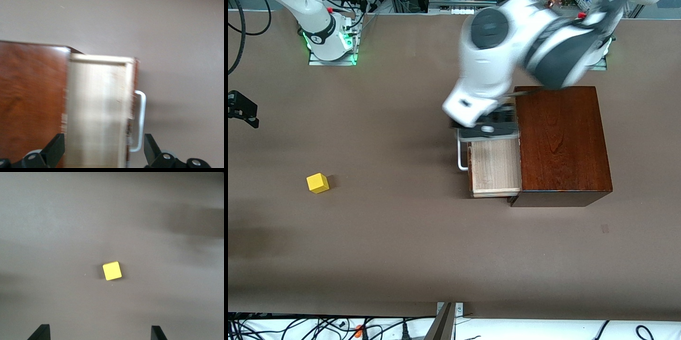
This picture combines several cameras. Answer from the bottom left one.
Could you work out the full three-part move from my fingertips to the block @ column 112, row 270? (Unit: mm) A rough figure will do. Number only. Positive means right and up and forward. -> (+9, +7, +375)
